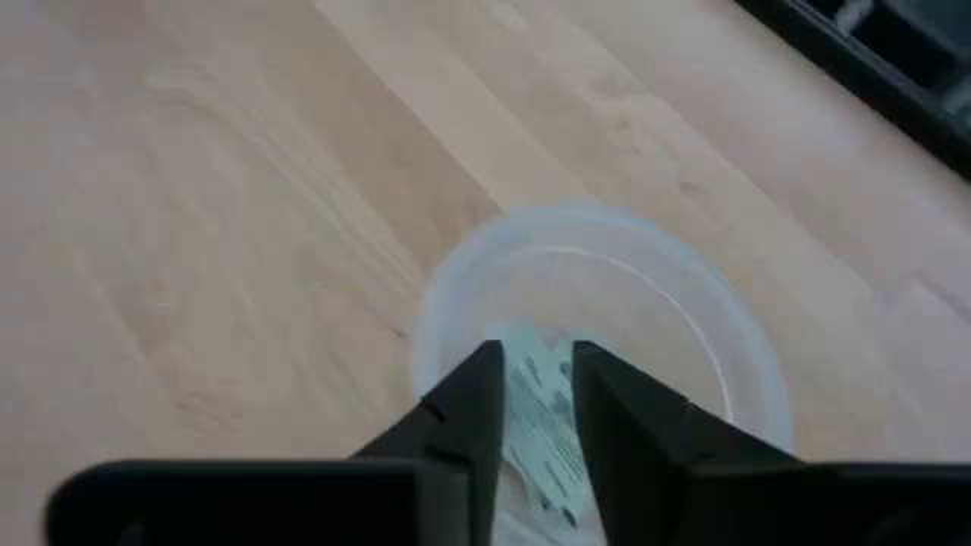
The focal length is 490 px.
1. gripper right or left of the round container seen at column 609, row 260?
left
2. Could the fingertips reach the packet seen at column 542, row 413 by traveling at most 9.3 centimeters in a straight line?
yes
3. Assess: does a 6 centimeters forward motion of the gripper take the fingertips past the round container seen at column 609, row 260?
no
